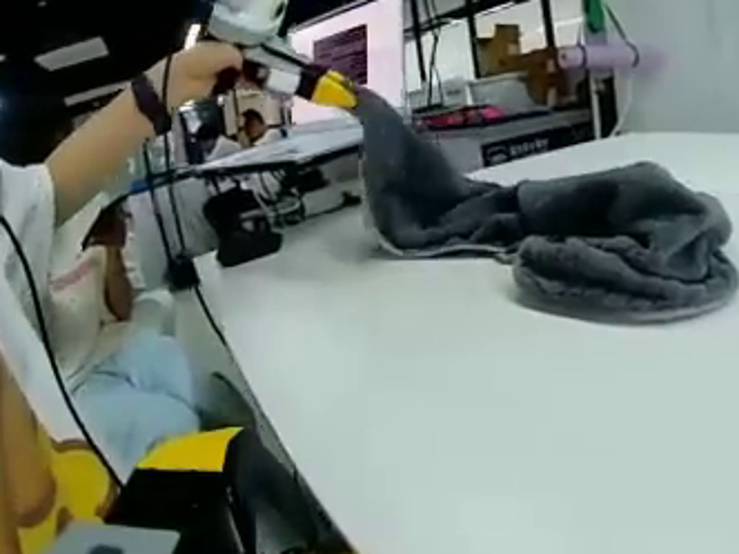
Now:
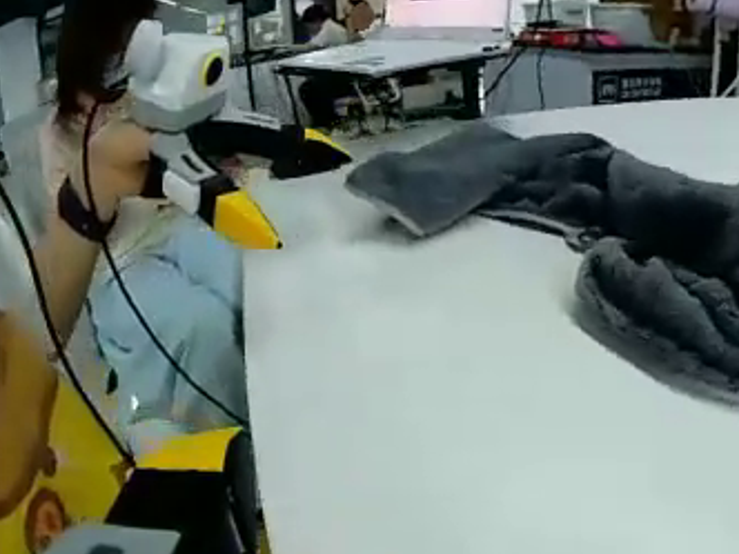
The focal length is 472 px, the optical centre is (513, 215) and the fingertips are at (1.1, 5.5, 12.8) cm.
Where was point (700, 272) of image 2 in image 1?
[607, 235]
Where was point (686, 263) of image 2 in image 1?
[595, 234]
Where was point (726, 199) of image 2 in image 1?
[613, 176]
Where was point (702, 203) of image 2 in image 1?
[595, 185]
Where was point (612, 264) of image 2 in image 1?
[538, 250]
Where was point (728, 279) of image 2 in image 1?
[630, 232]
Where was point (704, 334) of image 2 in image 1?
[624, 277]
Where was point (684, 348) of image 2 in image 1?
[611, 291]
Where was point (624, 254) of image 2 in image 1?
[546, 242]
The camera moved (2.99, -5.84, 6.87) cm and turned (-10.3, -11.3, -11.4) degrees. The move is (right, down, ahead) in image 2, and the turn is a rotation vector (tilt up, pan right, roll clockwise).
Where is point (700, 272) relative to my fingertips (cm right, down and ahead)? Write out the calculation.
Same point in image 1: (607, 235)
Lens distortion: small
With the camera's turn undone = (607, 235) rotated by (10.3, 11.3, 11.4) degrees = (712, 178)
Shift in y = 178 − 272 = -94 px
Pixels from centre = 178 − 215 = -37 px
Depth = (focal length × move down − pixels from centre × move ahead) / shift = (472 × (-5.84) − (-37) × 6.87) / (-94) = (-2756.48 − (-254.19)) / (-94) = -2502.29 / (-94) = 26.6 cm
Right of the camera ≈ 11.3 cm
Down from the camera ≈ 3.5 cm
Offset = (right, down, depth) − fingertips = (11.3, 3.5, 26.6) − (1.1, 5.5, 12.8) = (10.2, -2.0, 13.8) cm
Between the fingers? no
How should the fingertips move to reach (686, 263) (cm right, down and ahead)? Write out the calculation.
Same point in image 1: (595, 234)
Lens distortion: small
With the camera's turn undone = (595, 234) rotated by (10.3, 11.3, 11.4) degrees = (699, 174)
Shift in y = 174 − 263 = -89 px
Pixels from centre = 174 − 215 = -41 px
Depth = (focal length × move down − pixels from centre × move ahead) / shift = (472 × (-5.84) − (-41) × 6.87) / (-89) = (-2756.48 − (-281.67)) / (-89) = -2474.81 / (-89) = 27.8 cm
Right of the camera ≈ 10.8 cm
Down from the camera ≈ 3.0 cm
Offset = (right, down, depth) − fingertips = (10.8, 3.0, 27.8) − (1.1, 5.5, 12.8) = (9.7, -2.5, 15.0) cm
Between the fingers? no
